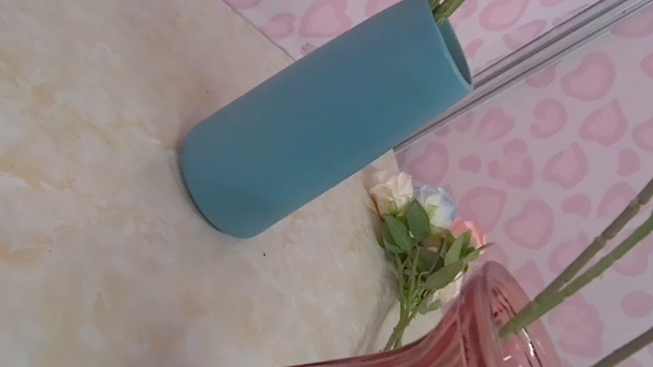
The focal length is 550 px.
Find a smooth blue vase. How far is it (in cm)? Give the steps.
Location: (358, 95)
Endpoints: (290, 65), (358, 170)
Size in pixels = sqrt((358 - 290)^2 + (170 - 65)^2) = 125 px
Real size: about 8.5 cm
Depth = focal length * real size / size in pixels = 550 * 8.5 / 125 = 37.4 cm
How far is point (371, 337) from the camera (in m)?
0.595
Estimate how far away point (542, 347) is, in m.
0.248
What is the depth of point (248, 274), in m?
0.459
